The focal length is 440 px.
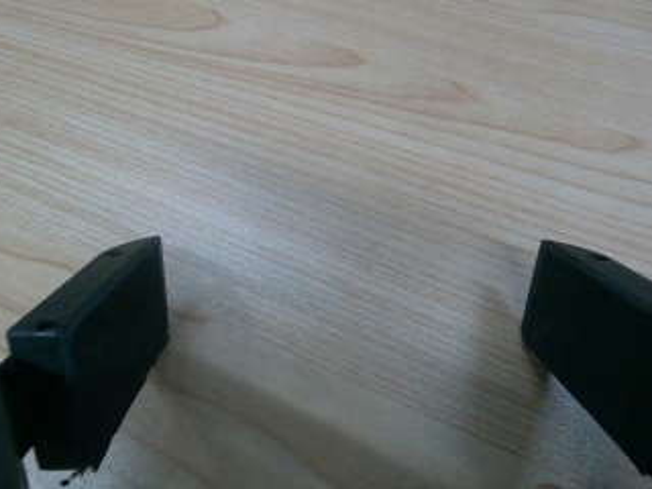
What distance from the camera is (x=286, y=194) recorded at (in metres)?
0.117

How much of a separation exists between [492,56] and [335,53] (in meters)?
0.050

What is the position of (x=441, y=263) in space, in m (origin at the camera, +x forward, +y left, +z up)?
(0.109, -0.028, -0.005)

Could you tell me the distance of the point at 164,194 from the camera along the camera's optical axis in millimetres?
115

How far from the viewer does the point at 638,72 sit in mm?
143

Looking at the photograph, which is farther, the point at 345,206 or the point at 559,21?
the point at 559,21

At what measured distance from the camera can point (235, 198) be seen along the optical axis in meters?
0.115

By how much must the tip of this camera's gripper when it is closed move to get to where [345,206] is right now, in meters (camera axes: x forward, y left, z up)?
(0.003, -0.003, 0.016)

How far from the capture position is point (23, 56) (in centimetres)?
13.7

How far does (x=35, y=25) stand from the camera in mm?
144

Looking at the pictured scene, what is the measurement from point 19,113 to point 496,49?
0.150m

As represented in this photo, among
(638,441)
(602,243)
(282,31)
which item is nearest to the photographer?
(638,441)

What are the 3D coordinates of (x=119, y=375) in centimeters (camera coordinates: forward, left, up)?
(6.9, 3.3, -2.1)

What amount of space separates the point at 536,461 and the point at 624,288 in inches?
1.63

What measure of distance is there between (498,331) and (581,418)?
0.076ft

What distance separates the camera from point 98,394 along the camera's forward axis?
6.4 centimetres

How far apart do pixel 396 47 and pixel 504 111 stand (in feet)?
0.132

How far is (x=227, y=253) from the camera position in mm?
108

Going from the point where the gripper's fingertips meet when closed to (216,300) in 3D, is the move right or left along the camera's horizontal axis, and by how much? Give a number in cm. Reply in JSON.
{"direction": "left", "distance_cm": 2.8}

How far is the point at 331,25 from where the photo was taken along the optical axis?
14.9 centimetres

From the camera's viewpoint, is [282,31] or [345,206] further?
[282,31]

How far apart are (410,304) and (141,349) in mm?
59

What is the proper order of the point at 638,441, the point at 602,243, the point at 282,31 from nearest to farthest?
1. the point at 638,441
2. the point at 602,243
3. the point at 282,31

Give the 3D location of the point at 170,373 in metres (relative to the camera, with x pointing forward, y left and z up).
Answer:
(0.094, 0.034, -0.028)

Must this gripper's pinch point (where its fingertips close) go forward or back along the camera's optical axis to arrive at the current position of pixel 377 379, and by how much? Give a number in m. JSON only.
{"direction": "back", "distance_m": 0.017}

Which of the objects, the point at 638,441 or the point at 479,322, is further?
the point at 479,322

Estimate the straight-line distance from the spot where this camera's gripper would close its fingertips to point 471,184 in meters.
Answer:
0.043
